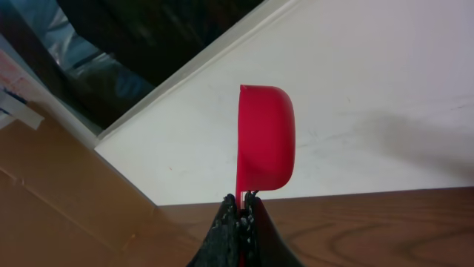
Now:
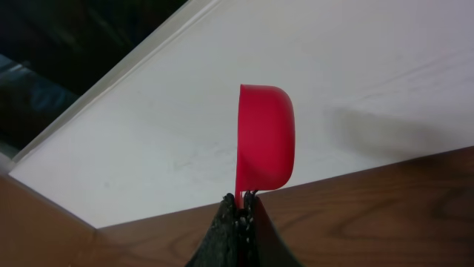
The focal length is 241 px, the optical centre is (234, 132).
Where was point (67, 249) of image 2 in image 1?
[133, 219]
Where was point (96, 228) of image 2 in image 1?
[157, 205]
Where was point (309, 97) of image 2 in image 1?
[386, 102]
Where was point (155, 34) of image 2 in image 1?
[230, 32]
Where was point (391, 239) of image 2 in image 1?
out of view
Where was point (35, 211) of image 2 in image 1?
[111, 183]
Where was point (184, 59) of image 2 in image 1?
[256, 57]
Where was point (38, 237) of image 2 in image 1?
[112, 205]
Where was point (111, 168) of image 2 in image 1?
[176, 154]
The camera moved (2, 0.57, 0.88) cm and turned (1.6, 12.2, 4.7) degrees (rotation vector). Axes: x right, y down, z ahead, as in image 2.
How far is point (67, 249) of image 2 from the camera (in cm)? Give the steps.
Same point in image 1: (133, 219)
Lens distortion: small
Without the rotation = (133, 219) rotated by (-1.6, -12.2, -4.7) degrees = (73, 249)
Shift in x = 73 - 67 = 6 px, too small to triangulate
Estimated depth ≈ 84.7 cm
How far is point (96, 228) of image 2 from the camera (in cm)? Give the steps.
Same point in image 1: (157, 205)
Lens distortion: small
Without the rotation = (157, 205) rotated by (-1.6, -12.2, -4.7) degrees = (102, 229)
Shift in x = 102 - 96 = 6 px, too small to triangulate
Estimated depth ≈ 92.4 cm
